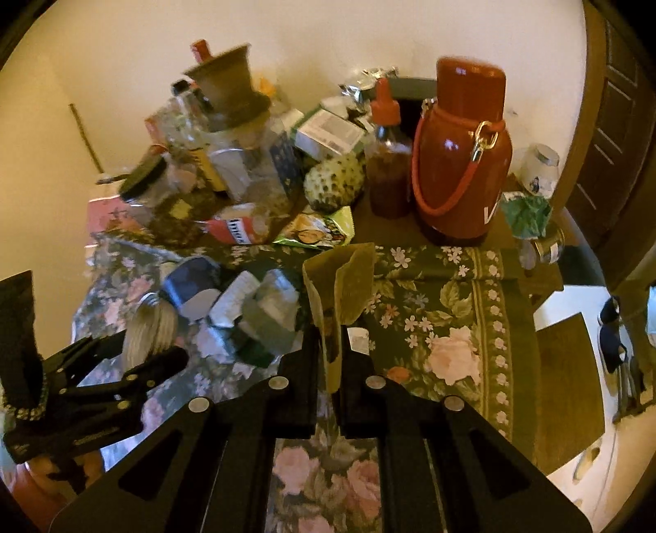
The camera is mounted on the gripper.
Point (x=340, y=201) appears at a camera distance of 30 cm.
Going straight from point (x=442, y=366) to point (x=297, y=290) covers 15 cm.
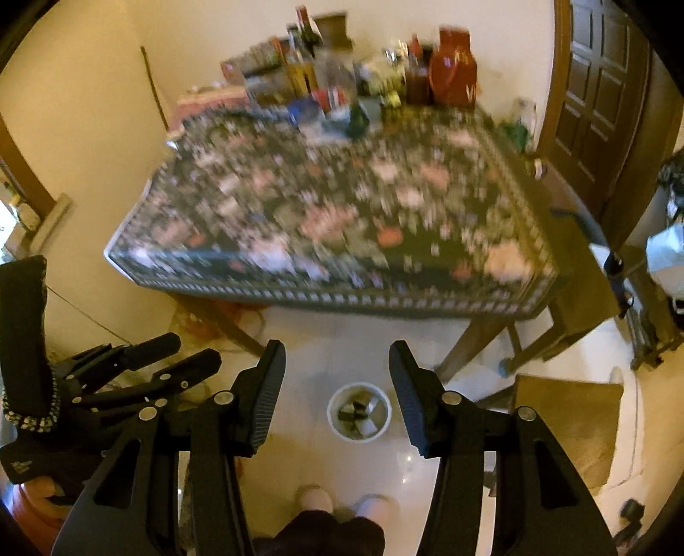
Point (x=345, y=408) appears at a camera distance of 77 cm.
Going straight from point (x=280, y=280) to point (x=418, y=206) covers 19 cm.
